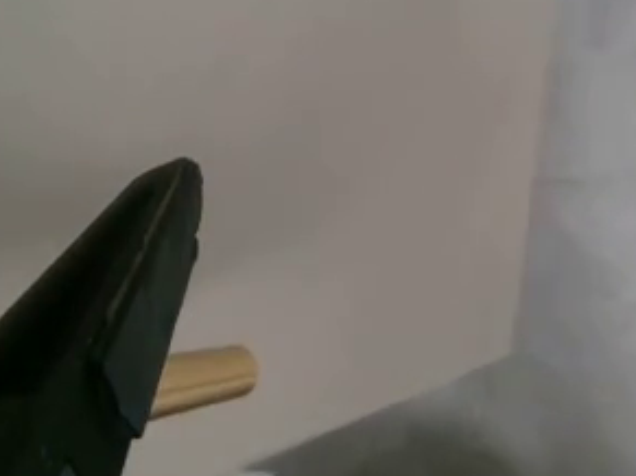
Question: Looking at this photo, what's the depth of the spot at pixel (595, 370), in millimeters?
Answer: about 649 mm

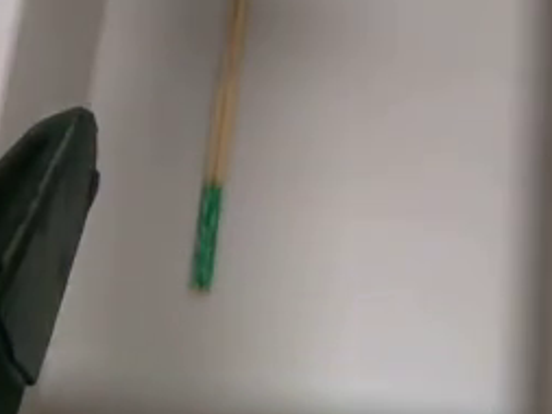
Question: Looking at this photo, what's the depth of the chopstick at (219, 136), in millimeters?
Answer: about 519 mm

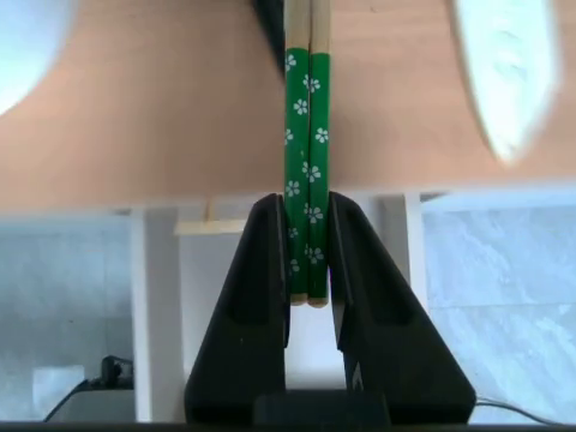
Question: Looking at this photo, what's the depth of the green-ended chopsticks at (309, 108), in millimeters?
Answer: about 122 mm

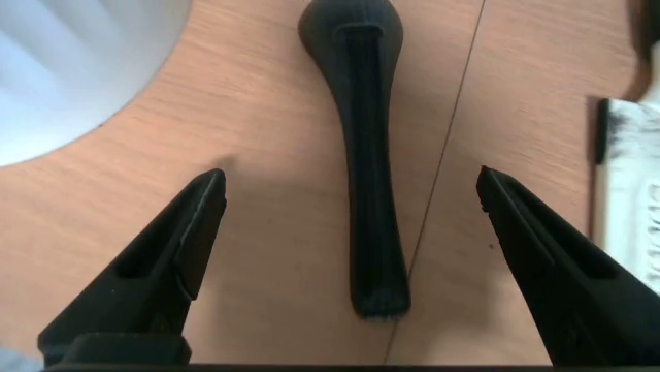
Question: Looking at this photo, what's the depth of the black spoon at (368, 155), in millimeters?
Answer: about 142 mm

